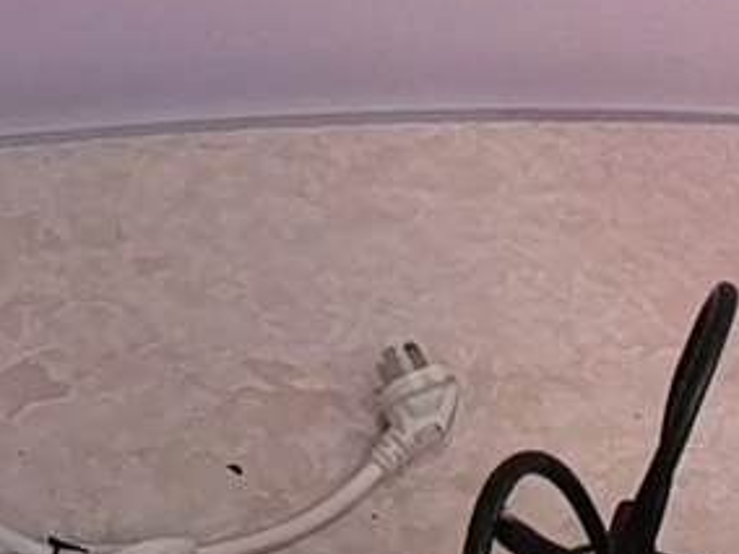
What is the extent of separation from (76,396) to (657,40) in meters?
0.510

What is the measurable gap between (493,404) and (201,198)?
7.78 inches

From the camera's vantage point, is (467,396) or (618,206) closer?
(467,396)

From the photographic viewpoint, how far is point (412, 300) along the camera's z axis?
465 millimetres

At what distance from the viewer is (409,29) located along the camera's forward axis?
23.57 inches

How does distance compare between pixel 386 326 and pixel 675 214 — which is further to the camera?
pixel 675 214

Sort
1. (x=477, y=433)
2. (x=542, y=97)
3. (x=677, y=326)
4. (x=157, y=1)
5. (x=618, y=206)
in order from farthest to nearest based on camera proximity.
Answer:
(x=542, y=97) → (x=618, y=206) → (x=157, y=1) → (x=677, y=326) → (x=477, y=433)

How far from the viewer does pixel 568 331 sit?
0.468m

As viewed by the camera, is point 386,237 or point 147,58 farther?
point 147,58

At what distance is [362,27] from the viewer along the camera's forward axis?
58.7cm

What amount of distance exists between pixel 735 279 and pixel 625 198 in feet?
0.289

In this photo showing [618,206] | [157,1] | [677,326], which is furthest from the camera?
[618,206]

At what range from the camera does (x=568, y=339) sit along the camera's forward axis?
464 mm

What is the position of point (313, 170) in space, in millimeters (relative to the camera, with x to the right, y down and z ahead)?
(-32, -63, 540)

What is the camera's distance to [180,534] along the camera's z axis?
0.337 m

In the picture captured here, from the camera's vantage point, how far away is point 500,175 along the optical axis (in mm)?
569

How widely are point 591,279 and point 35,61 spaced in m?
0.352

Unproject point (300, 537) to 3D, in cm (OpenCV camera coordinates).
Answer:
(-2.6, 10.1, 34.6)

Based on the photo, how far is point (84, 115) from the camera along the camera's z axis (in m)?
0.561

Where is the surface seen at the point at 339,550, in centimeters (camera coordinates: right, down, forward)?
(-1.0, 10.6, 34.6)

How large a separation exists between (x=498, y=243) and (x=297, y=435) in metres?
0.186

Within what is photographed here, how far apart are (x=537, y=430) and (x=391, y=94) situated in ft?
0.980

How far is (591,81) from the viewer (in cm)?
67.8
